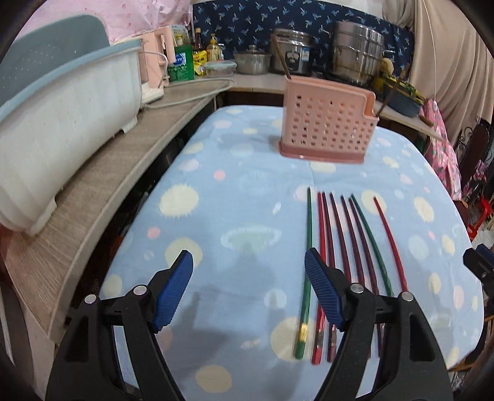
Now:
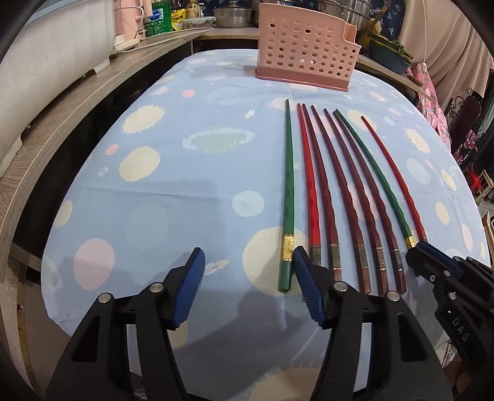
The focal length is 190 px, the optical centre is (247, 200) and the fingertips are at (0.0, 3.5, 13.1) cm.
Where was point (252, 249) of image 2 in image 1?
[278, 332]
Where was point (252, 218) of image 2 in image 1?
[278, 310]
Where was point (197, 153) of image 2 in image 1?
[234, 253]
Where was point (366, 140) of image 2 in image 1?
[375, 227]
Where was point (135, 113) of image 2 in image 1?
[169, 192]
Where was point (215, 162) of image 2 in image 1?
[250, 263]
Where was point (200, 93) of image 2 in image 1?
[230, 176]
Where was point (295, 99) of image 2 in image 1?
[316, 186]
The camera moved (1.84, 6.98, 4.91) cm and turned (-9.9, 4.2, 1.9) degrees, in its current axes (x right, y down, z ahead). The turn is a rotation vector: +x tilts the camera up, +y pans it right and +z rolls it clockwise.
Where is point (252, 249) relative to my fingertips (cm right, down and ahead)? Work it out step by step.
Match in image 1: (278, 332)
Lens distortion: too large to triangulate
Estimated depth ≈ 12.8 cm
Right of the camera = (x − centre x) × depth ÷ focal length = (252 − 247) × 12.8 ÷ 190 = 0.3 cm
Down from the camera = (y − centre y) × depth ÷ focal length = (249 − 200) × 12.8 ÷ 190 = 3.3 cm
Offset = (right, down, depth) − fingertips = (0.3, 3.3, 12.8) − (0.0, 3.5, 13.1) = (0.3, -0.2, -0.3) cm
Between the fingers? yes
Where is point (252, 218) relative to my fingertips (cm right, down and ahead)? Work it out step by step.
Match in image 1: (278, 310)
Lens distortion: too large to triangulate
Estimated depth ≈ 14.1 cm
Right of the camera = (x − centre x) × depth ÷ focal length = (252 − 247) × 14.1 ÷ 190 = 0.4 cm
Down from the camera = (y − centre y) × depth ÷ focal length = (218 − 200) × 14.1 ÷ 190 = 1.3 cm
Offset = (right, down, depth) − fingertips = (0.4, 1.3, 14.1) − (0.0, 3.5, 13.1) = (0.4, -2.2, 1.0) cm
Between the fingers? no
